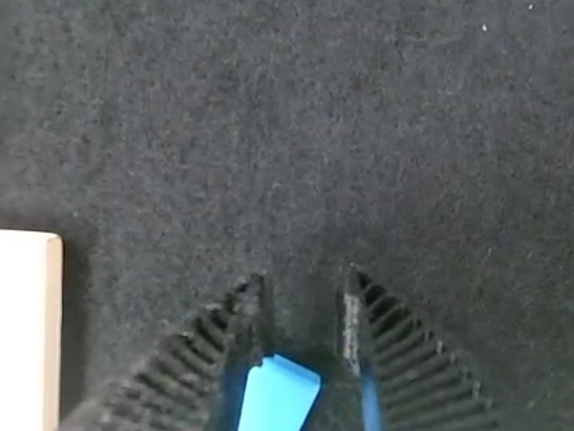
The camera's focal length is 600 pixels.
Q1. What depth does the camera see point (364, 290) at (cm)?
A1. Approx. 11.8 centimetres.

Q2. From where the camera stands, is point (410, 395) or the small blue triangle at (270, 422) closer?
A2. Point (410, 395).

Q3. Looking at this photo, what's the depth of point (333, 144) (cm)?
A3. Approx. 13.6 centimetres.

